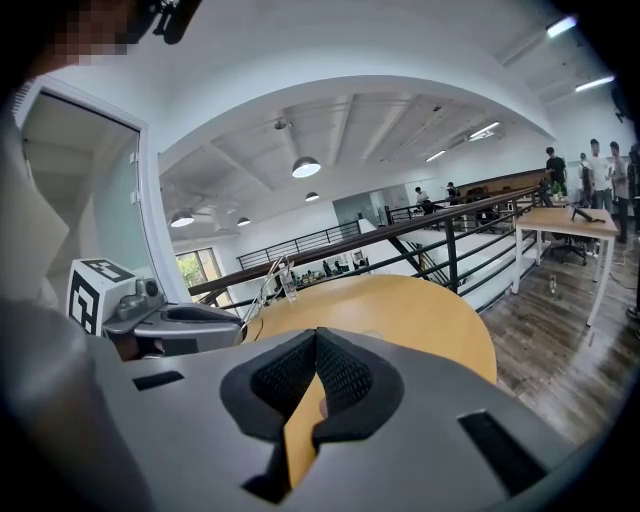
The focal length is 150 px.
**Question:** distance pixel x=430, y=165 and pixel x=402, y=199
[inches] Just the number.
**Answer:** 92

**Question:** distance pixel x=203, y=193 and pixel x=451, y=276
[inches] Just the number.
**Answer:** 232

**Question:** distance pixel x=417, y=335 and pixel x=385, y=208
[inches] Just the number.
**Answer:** 257

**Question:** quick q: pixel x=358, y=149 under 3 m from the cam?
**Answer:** No

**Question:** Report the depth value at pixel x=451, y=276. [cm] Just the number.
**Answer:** 101

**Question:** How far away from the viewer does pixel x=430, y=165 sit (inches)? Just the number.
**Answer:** 217

